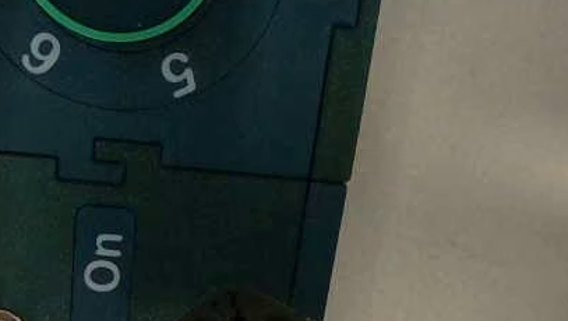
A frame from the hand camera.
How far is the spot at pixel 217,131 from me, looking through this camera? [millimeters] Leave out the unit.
148
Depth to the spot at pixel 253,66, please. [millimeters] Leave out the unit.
147
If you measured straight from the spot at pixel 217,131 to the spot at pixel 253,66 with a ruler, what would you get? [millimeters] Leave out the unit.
18
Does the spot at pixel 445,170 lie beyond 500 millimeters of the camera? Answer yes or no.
no
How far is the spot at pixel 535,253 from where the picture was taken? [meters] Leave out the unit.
0.27
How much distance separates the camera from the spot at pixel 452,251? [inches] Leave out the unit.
10
